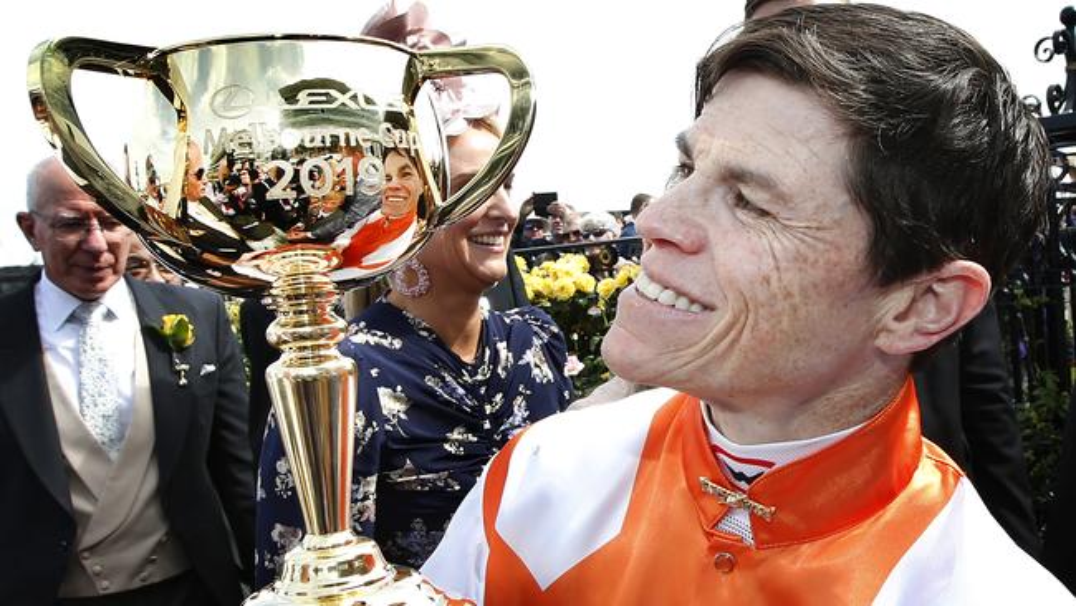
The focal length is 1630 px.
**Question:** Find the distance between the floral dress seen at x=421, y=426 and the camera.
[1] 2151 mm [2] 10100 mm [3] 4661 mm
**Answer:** 1

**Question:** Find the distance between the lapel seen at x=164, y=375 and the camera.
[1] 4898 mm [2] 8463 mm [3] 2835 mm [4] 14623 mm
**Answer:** 3

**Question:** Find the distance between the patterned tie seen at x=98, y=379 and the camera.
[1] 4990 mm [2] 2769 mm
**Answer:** 2

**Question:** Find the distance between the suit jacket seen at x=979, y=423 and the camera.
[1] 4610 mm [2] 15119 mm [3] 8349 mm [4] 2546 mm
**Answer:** 4

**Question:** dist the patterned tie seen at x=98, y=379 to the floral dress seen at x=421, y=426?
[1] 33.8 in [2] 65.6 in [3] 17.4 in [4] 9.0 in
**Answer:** 1

